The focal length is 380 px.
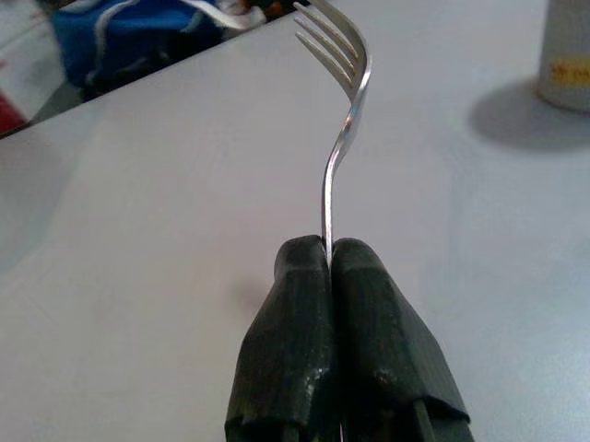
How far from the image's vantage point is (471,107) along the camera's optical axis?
0.264 m

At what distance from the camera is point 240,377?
0.063m

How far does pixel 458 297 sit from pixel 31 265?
1.028ft

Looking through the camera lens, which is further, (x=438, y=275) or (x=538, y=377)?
(x=438, y=275)

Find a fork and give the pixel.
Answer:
[340, 138]

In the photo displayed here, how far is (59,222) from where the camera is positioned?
13.18 inches

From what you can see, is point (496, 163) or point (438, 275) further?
point (496, 163)

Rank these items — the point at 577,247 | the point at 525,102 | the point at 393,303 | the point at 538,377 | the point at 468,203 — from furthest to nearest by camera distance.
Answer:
the point at 525,102
the point at 468,203
the point at 577,247
the point at 538,377
the point at 393,303

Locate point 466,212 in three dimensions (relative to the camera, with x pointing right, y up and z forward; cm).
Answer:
(9.0, 0.4, 20.1)

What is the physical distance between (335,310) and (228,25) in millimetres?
671

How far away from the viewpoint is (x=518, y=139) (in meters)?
0.230

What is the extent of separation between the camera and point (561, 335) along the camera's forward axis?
5.77 inches

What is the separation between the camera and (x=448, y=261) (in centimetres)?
18.2

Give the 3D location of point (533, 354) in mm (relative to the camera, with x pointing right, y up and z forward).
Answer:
(91, -52, 145)

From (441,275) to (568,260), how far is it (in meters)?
0.054

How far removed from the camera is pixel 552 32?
21.0 cm

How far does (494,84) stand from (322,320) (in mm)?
279

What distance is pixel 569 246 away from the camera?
6.71 inches
